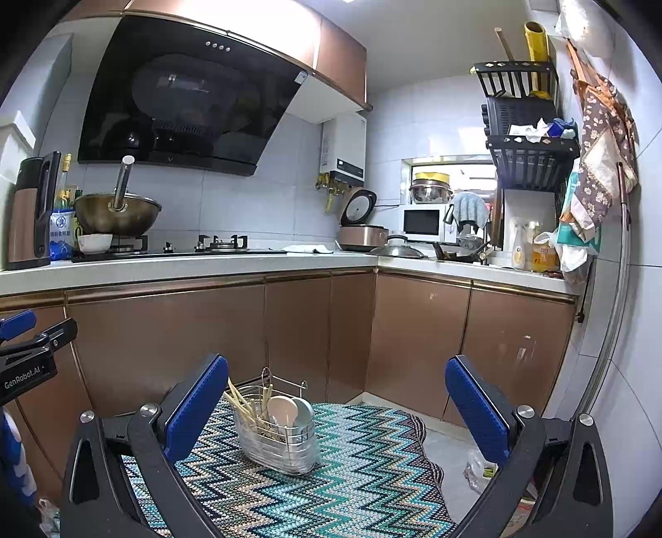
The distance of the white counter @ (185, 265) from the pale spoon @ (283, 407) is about 40.3 centimetres.
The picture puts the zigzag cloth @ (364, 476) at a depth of 34.8 centimetres.
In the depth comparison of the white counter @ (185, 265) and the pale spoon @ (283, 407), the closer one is the pale spoon.
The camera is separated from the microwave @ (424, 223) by 151.4 centimetres.
